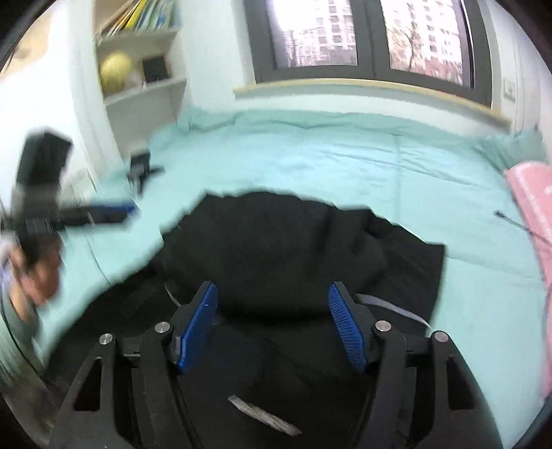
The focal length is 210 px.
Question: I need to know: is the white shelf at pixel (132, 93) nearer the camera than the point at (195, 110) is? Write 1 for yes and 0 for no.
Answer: 1

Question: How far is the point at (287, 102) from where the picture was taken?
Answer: 82.5 cm from the camera.

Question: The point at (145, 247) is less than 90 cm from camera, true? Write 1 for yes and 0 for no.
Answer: 1

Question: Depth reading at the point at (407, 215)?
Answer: Looks like 38.6 cm.

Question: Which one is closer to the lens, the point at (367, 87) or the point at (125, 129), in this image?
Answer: I'd say the point at (367, 87).

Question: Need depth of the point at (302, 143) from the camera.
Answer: About 69.6 cm from the camera.

